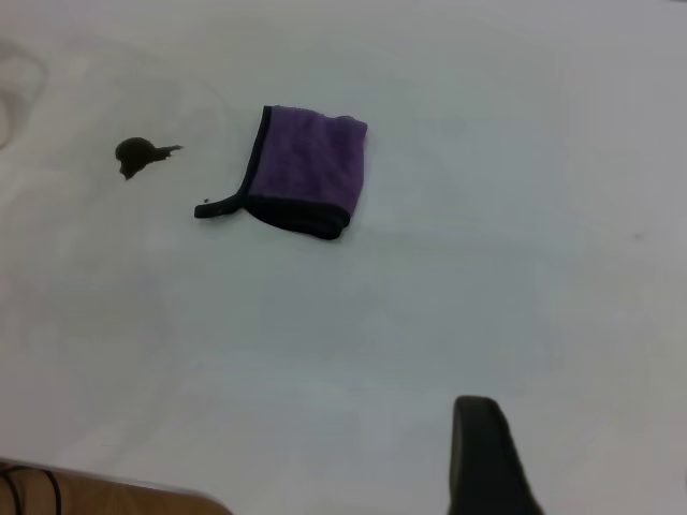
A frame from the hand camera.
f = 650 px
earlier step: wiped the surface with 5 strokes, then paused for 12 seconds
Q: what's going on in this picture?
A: a purple cloth with black edges lies on a whitish surface near a dark smear, with a black gripper finger poking in at the bottom.
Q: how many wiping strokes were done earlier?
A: 5 strokes were done earlier.
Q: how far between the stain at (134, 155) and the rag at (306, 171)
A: Around 6.5 inches.
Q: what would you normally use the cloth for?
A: wiping or cleaning surfaces
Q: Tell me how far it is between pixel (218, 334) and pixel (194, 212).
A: Looks like 4.6 inches.
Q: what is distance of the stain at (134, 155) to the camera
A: Around 23.9 inches.
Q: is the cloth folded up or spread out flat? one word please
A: folded
